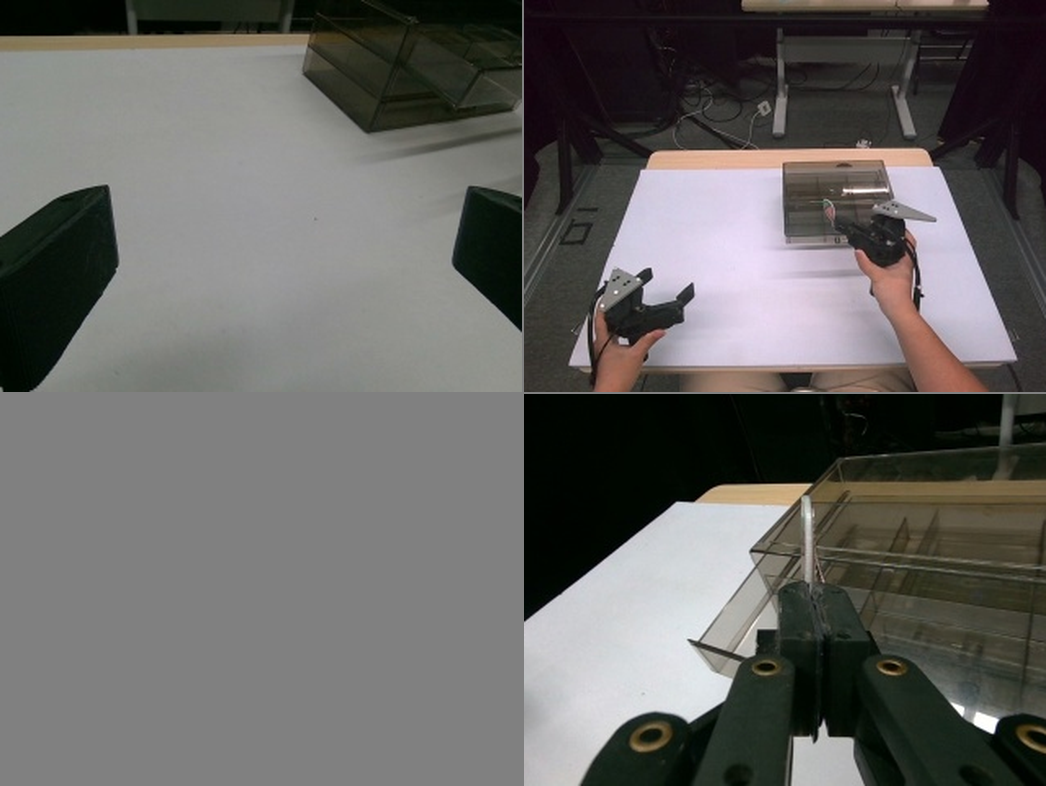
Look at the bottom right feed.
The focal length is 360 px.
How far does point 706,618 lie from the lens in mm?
358

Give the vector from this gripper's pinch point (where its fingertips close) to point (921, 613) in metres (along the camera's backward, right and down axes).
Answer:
(-0.073, 0.064, 0.006)

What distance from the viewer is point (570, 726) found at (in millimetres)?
302

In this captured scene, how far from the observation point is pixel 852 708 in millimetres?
75

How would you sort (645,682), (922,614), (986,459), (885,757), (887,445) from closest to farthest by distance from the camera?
(885,757) < (922,614) < (986,459) < (645,682) < (887,445)

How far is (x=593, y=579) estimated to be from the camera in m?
0.500

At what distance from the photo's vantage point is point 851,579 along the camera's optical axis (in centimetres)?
20.1

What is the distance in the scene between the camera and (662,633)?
361mm

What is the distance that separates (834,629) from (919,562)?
0.129 meters

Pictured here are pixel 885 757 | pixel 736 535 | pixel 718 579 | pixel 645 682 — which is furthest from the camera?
pixel 736 535

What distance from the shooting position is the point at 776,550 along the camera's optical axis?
0.223 m

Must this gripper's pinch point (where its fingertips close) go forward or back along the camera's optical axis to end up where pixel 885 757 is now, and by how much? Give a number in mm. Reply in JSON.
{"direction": "back", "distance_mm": 48}

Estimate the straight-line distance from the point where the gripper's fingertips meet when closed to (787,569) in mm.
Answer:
117

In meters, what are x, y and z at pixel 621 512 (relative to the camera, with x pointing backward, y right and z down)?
(-1.024, -0.479, -0.227)

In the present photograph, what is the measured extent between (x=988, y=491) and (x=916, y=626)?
0.409 ft

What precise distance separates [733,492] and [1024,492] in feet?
1.561

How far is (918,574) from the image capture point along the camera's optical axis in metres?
0.190

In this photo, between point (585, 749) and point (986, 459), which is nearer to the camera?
point (986, 459)

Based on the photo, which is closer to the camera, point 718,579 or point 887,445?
point 718,579

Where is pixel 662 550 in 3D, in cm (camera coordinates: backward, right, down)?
(-50.2, -17.6, -5.7)

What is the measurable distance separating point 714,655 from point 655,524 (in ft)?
1.512

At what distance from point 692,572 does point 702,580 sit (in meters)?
0.029

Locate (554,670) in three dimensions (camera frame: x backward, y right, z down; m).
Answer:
(-0.369, -0.244, 0.085)

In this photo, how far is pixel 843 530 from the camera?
1.005ft

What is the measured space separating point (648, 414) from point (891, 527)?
3.354ft

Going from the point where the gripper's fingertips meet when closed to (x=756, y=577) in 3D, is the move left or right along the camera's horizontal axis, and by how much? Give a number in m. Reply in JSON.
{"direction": "left", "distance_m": 0.025}
